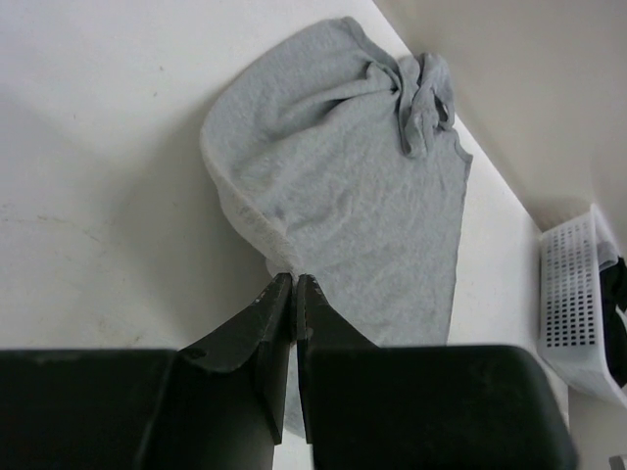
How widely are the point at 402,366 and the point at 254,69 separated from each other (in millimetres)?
365

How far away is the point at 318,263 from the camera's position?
0.357 metres

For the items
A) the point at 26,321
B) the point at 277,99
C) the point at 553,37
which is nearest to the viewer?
the point at 26,321

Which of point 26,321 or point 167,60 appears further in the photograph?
point 167,60

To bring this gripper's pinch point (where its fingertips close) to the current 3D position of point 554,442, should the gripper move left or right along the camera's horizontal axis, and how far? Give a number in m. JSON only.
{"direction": "right", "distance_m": 0.023}

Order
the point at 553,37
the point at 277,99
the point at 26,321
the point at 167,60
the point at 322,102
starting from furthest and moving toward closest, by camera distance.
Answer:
the point at 553,37 > the point at 322,102 > the point at 277,99 > the point at 167,60 > the point at 26,321

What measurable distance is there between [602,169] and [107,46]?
784 mm

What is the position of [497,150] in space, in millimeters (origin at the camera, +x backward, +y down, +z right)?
(-708, -168, 356)

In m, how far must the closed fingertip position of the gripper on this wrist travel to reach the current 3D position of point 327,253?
0.220

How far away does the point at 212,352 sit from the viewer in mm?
74

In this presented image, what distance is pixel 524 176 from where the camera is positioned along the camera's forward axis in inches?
29.43

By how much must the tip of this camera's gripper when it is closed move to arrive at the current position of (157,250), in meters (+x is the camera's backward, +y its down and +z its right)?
(-0.119, -0.010, -0.100)

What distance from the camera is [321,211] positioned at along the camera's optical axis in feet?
1.228

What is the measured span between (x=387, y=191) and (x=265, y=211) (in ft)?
0.615

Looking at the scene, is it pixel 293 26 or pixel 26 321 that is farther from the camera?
pixel 293 26

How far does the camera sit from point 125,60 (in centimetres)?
27.8

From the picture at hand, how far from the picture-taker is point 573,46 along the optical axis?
0.520 m

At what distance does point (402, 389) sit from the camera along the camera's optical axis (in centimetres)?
3.1

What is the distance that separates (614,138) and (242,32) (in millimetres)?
620

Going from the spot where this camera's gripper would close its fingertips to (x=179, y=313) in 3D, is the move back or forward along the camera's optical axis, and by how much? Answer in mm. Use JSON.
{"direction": "forward", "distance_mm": 121}

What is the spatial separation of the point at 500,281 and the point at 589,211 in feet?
0.906

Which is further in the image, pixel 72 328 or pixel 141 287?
pixel 141 287

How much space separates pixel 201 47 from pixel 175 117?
0.074m

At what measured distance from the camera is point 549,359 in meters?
0.664

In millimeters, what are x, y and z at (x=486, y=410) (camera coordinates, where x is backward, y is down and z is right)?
(-30, 14, 14)

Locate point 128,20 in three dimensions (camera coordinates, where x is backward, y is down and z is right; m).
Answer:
(-0.284, -0.166, -0.133)

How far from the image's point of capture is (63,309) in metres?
0.225
